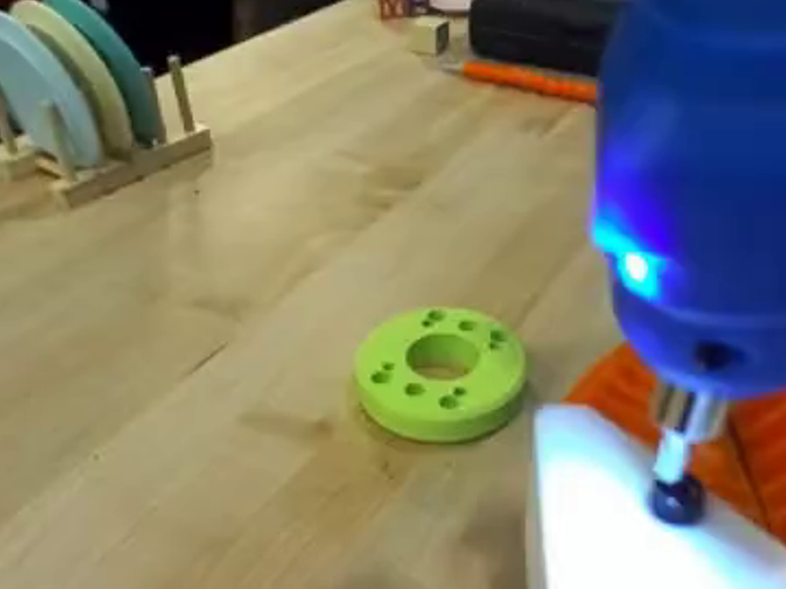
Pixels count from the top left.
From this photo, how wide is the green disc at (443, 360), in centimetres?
around 8.5 centimetres
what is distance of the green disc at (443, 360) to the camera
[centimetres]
around 42.5 centimetres
